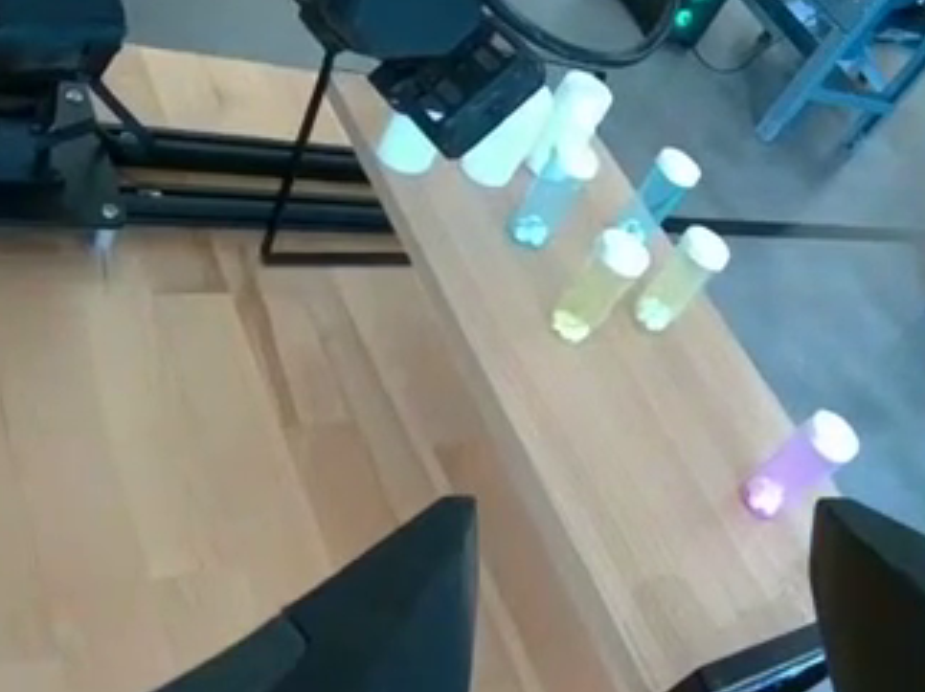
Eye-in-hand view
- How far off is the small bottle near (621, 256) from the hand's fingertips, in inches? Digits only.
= 13.9
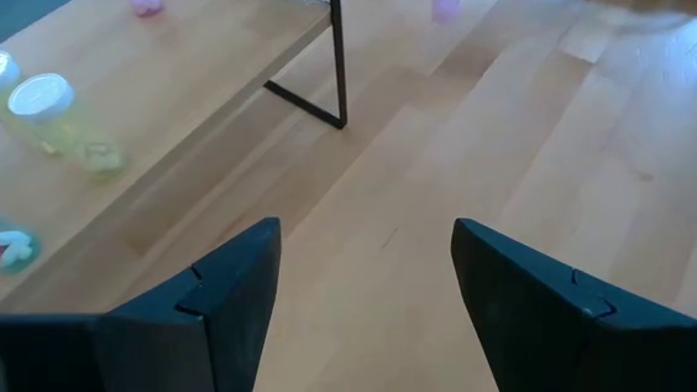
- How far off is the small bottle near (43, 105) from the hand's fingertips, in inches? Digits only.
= 6.7
